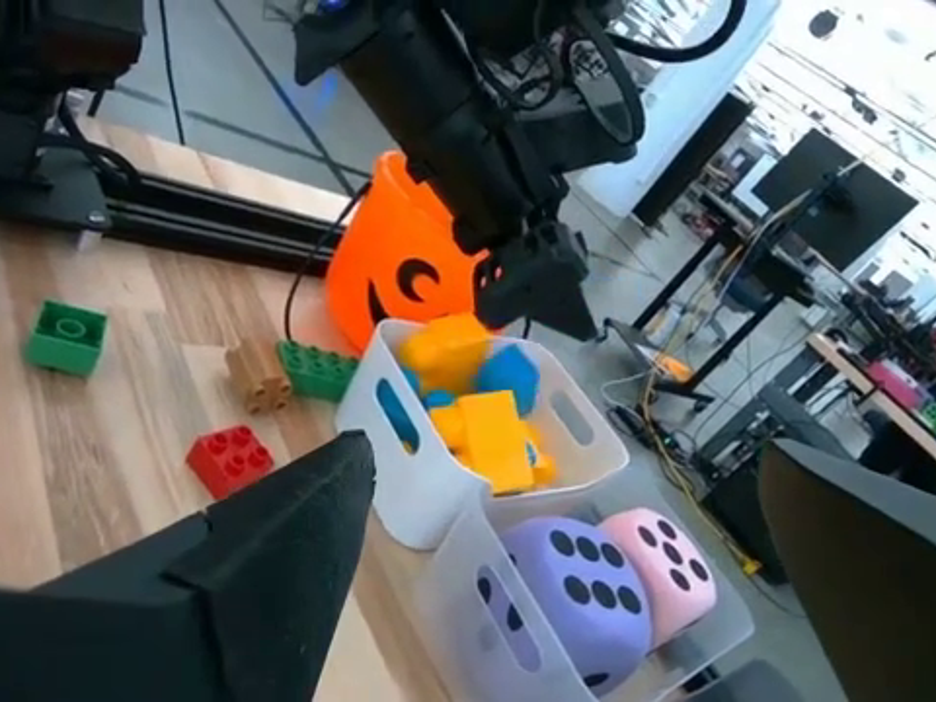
Operator: After rotating this photo by 360 degrees, is the red block at (229, 459) to the left or right of the blue block at (506, 373)?
A. right
B. left
Robot: B
Operator: Measuring each object's horizontal distance from the right edge of the image, which is farther, the blue block at (506, 373) or the red block at (229, 459)?
A. the blue block
B. the red block
Robot: B
